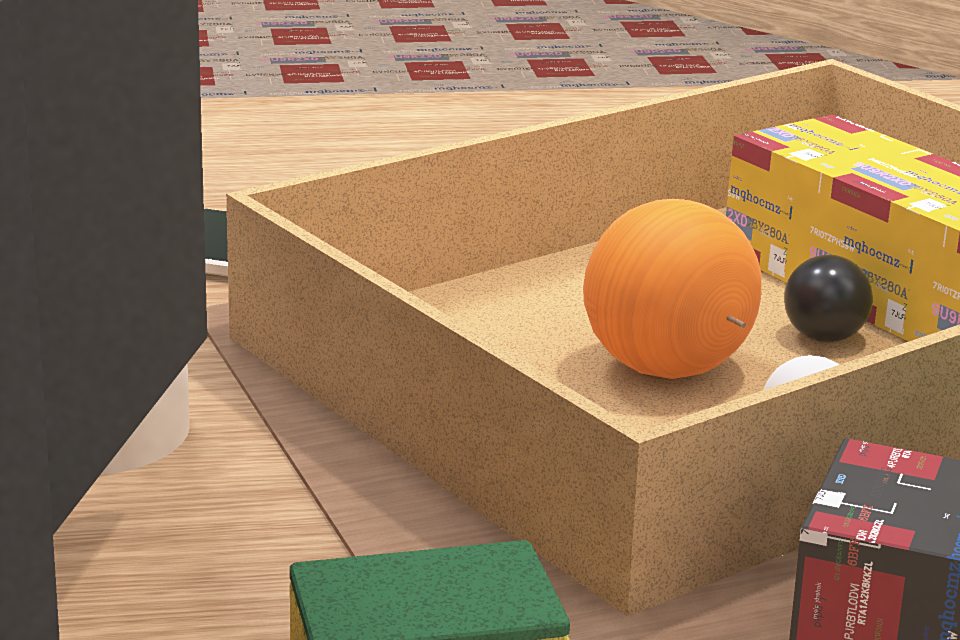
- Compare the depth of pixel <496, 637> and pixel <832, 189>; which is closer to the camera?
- Pixel <496, 637> is in front.
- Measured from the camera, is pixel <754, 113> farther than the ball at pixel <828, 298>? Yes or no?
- Yes
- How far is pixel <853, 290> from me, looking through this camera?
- The camera is 101.1 cm from pixel <853, 290>.
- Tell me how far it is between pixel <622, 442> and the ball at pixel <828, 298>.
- Just about 25.6 cm.
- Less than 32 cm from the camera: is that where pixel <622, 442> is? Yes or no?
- No
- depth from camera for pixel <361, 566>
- 76.4 cm from the camera.
